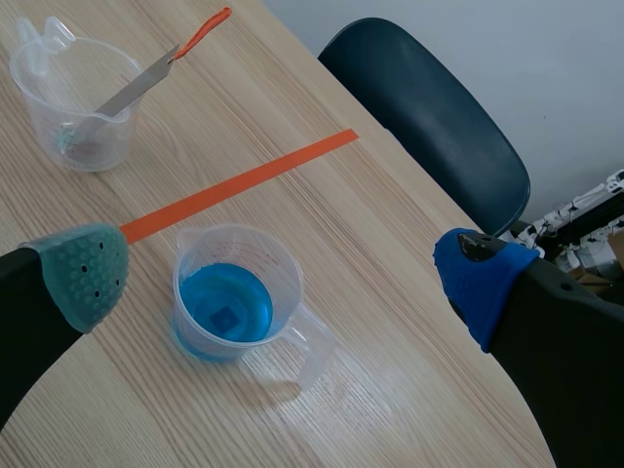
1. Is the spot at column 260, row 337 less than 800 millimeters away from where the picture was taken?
Yes
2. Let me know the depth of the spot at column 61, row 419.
About 257 millimeters
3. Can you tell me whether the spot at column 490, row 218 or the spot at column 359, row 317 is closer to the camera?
The spot at column 359, row 317
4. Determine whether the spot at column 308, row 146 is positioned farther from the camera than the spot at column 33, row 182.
Yes
